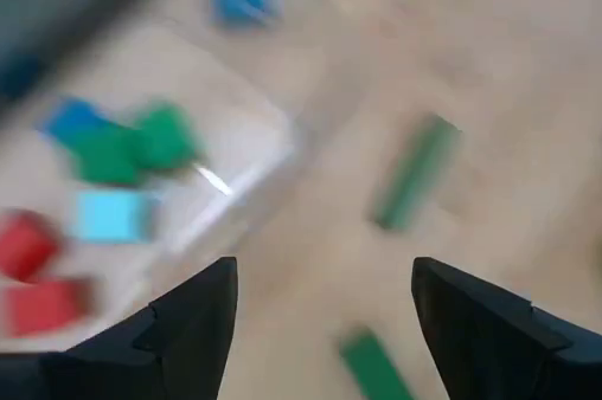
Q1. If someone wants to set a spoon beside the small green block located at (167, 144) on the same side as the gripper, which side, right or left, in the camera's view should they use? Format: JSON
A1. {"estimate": "right"}

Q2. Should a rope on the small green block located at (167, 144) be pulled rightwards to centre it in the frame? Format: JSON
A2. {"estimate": "yes"}

